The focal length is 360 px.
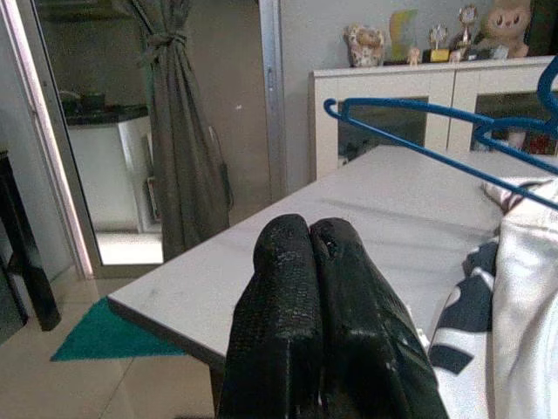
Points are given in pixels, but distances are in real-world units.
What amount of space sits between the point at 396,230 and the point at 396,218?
0.122 ft

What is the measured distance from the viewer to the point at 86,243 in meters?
1.471

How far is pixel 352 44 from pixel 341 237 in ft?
4.010

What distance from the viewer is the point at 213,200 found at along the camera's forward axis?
1.220 meters

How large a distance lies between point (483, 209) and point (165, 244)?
108.9 cm

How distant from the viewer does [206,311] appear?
0.272 meters

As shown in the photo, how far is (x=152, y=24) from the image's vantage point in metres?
1.082

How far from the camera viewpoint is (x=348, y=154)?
3.284 ft

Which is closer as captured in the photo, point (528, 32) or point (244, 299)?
point (244, 299)

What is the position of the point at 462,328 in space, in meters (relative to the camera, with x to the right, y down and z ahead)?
(0.119, 0.080, 0.235)

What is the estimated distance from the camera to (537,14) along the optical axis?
1.141 m

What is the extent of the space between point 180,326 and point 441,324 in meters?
0.183

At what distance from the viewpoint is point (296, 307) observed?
61 millimetres

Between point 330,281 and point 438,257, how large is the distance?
0.978ft

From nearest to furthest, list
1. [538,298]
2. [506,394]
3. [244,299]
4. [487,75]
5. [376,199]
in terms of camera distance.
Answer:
1. [244,299]
2. [506,394]
3. [538,298]
4. [376,199]
5. [487,75]

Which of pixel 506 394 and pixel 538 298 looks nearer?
pixel 506 394

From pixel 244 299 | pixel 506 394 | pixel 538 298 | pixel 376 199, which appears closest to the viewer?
pixel 244 299

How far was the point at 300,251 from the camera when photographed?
0.076m

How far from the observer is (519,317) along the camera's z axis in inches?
9.39

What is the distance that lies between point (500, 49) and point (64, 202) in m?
1.560

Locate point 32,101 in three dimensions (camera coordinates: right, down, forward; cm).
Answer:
(-90.1, -38.2, 127.1)

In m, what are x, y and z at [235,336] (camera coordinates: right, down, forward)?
(-0.008, 0.023, 0.062)
